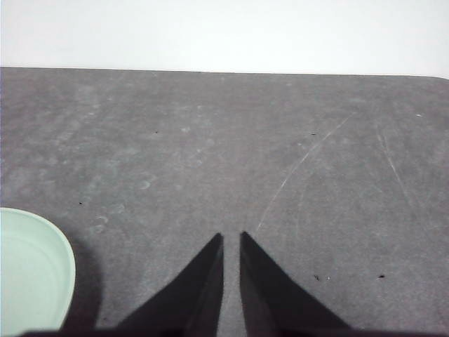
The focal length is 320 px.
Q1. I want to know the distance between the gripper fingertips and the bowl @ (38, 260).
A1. ~0.198 m.

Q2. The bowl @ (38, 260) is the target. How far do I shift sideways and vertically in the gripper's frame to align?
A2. 0.149 m left, 0.084 m down.

